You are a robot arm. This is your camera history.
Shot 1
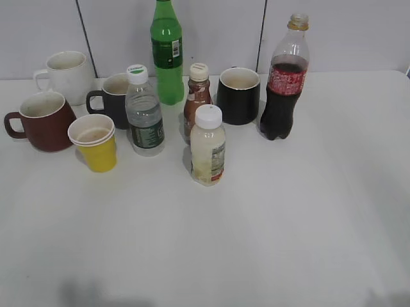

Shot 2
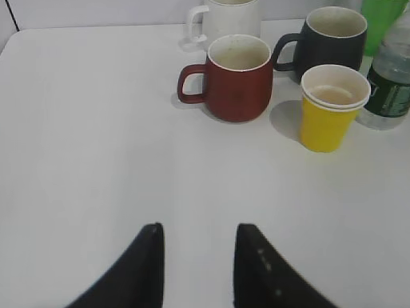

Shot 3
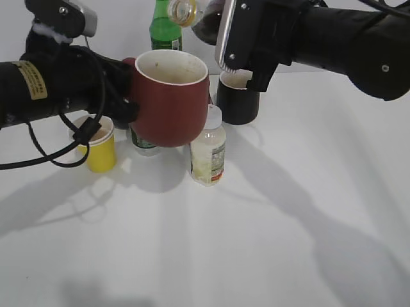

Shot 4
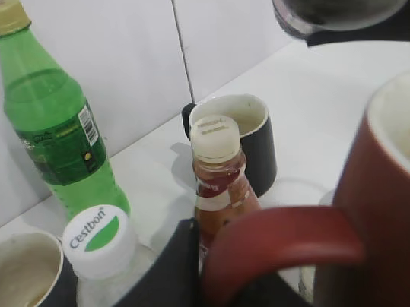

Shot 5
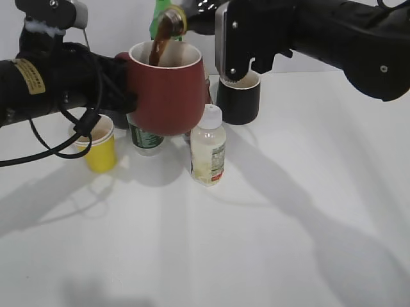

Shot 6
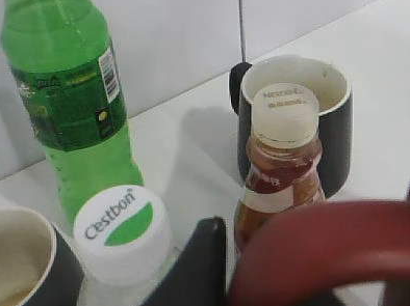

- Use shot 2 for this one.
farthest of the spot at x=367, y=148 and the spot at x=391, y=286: the spot at x=367, y=148
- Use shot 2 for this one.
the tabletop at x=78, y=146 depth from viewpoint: 47.8 centimetres
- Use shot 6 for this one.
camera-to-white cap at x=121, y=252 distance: 17.1 centimetres
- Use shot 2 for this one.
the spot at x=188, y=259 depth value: 37.9 centimetres
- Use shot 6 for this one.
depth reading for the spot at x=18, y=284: 33.6 centimetres
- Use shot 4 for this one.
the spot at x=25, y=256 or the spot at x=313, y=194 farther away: the spot at x=313, y=194
